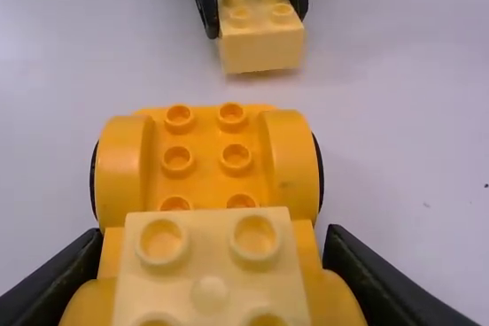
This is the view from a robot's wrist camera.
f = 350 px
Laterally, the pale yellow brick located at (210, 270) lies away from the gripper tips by 0.1 centimetres to the left.
